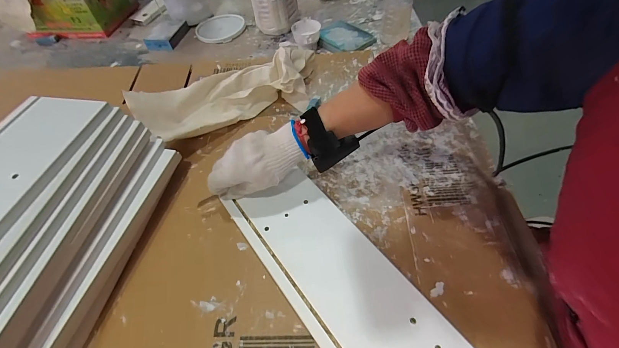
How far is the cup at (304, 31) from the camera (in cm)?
65.5
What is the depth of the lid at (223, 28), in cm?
75.0
